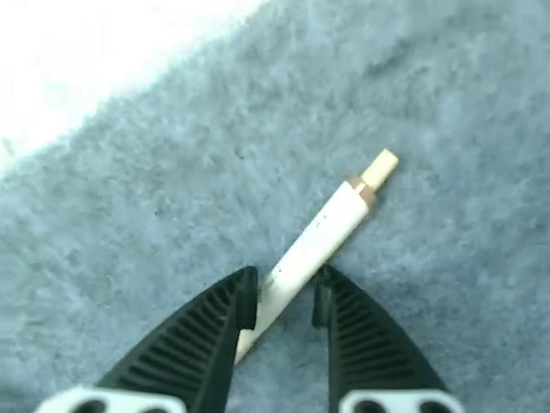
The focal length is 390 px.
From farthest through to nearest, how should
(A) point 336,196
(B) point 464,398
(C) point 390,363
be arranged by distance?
(B) point 464,398 > (A) point 336,196 > (C) point 390,363

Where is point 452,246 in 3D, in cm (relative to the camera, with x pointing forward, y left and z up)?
(12.0, -5.1, -1.2)

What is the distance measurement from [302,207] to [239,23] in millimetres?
53

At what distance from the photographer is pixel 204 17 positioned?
0.324 feet

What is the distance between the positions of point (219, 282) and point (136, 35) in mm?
71

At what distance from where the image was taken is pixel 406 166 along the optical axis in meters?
0.11

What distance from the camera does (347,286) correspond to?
11.3 cm

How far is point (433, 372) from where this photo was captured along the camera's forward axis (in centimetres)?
8.4

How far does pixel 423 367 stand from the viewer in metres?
0.09

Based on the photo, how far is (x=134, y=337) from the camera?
0.451 feet

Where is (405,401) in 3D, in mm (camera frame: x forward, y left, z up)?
(73, -22, -37)

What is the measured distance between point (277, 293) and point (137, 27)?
85mm

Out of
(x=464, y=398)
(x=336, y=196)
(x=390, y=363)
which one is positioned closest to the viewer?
(x=390, y=363)

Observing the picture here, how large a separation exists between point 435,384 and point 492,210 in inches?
2.27

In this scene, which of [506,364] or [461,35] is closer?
[461,35]

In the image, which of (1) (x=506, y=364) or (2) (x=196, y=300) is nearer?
(2) (x=196, y=300)

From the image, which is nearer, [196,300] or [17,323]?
[196,300]

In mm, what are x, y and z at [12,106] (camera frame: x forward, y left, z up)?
(108, 76, 28)

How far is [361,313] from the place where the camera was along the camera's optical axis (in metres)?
0.10

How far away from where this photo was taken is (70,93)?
10.7 cm

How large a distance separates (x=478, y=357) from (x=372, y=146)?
86 millimetres

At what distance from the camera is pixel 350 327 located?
0.10 meters

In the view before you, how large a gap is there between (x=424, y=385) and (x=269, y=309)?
55mm
